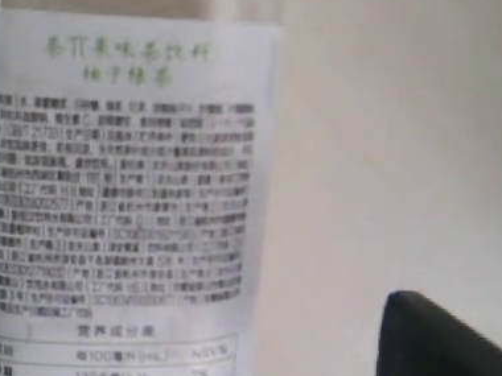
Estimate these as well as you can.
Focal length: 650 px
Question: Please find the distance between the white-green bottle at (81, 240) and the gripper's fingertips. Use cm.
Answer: Around 2.7 centimetres.

